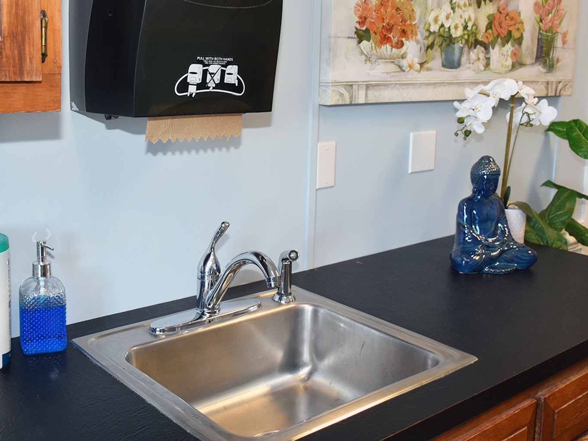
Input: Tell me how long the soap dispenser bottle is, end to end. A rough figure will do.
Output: 0.2 meters
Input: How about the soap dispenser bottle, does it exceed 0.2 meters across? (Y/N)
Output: N
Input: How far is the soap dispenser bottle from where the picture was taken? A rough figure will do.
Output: 1.6 meters
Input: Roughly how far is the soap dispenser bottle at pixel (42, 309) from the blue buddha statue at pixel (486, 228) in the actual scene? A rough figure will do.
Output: 1.0 meters
